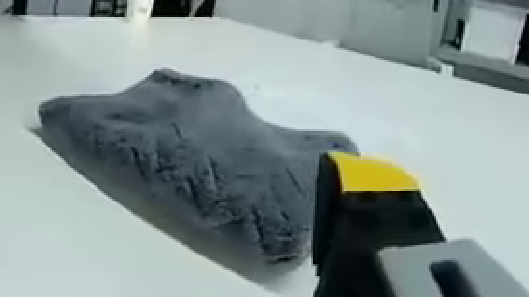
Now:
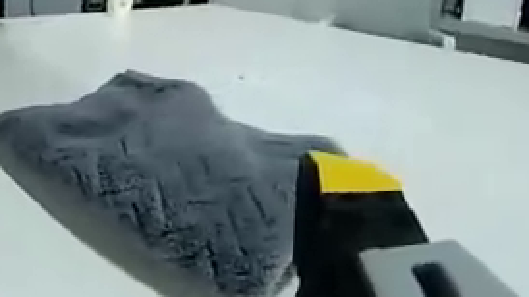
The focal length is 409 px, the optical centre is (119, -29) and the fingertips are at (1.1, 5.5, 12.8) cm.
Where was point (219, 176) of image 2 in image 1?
[261, 157]
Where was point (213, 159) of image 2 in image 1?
[252, 144]
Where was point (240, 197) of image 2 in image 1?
[279, 176]
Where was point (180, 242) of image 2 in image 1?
[230, 208]
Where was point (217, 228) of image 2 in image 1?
[262, 197]
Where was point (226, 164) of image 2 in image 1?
[264, 151]
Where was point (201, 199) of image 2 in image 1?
[248, 174]
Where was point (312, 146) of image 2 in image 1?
[334, 144]
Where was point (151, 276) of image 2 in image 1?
[199, 243]
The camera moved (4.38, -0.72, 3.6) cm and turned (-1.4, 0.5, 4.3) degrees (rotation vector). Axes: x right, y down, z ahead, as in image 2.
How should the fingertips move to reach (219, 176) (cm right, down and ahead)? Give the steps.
Same point in image 1: (261, 157)
Lens distortion: too large to triangulate
Depth by eye ≈ 21.2 cm
Right of the camera ≈ 5.8 cm
Down from the camera ≈ 11.9 cm
Offset = (right, down, depth) − fingertips = (5.8, 11.9, 21.2) − (1.1, 5.5, 12.8) = (4.7, 6.4, 8.4) cm
Would closing now pinch that exact spot? no
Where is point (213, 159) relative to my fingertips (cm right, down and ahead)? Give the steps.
Same point in image 1: (252, 144)
Lens distortion: too large to triangulate
Depth by eye ≈ 23.5 cm
Right of the camera ≈ 5.9 cm
Down from the camera ≈ 11.9 cm
Offset = (right, down, depth) − fingertips = (5.9, 11.9, 23.5) − (1.1, 5.5, 12.8) = (4.8, 6.4, 10.7) cm
Would closing now pinch that exact spot? no
